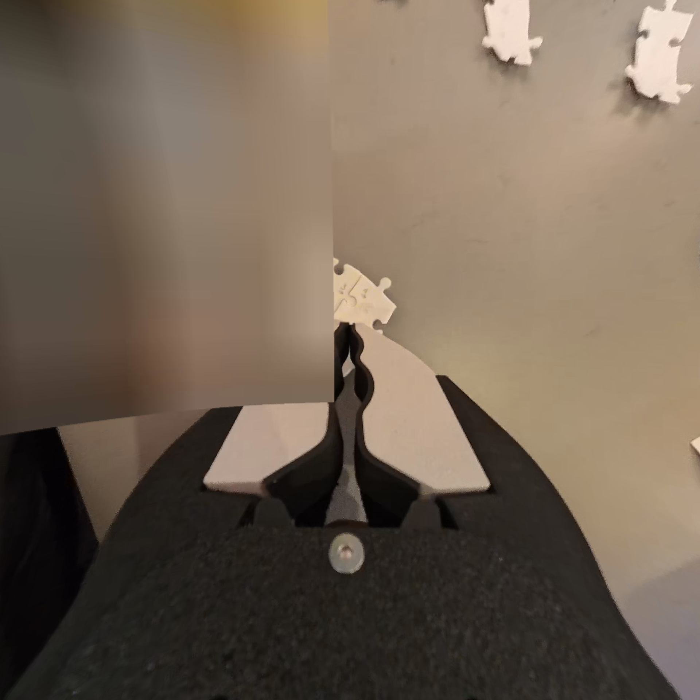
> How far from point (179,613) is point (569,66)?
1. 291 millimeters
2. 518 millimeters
1. 291 millimeters
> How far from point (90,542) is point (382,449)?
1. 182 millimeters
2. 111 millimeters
1. 182 millimeters
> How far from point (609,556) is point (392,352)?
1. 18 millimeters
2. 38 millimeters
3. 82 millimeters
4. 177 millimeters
4. 177 millimeters
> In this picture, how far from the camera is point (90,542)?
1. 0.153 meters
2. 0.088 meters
1. 0.153 meters
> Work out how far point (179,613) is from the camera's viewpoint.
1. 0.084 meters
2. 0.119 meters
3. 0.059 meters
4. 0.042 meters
4. 0.042 meters
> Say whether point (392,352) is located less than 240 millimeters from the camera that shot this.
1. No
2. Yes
2. Yes
